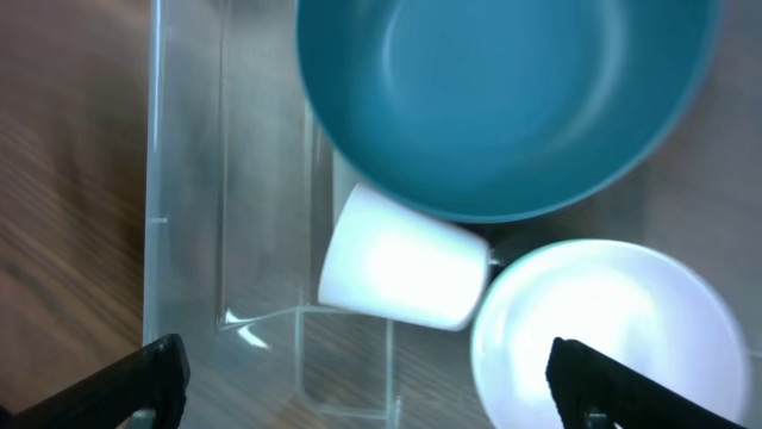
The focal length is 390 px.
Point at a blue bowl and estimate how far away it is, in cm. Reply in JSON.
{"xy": [495, 101], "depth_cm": 23.9}
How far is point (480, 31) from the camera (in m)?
0.240
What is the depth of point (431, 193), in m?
0.220
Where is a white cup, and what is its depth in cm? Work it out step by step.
Pixel: (406, 266)
Opposite edges: (331, 239), (478, 302)
Span in pixels = √((478 − 331)² + (302 − 239)²) = 160 px
Real span ≈ 8.4 cm
Distance = focal length × real span / span in pixels = 390 × 8.4 / 160 = 20.5 cm
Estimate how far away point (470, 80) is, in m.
0.244
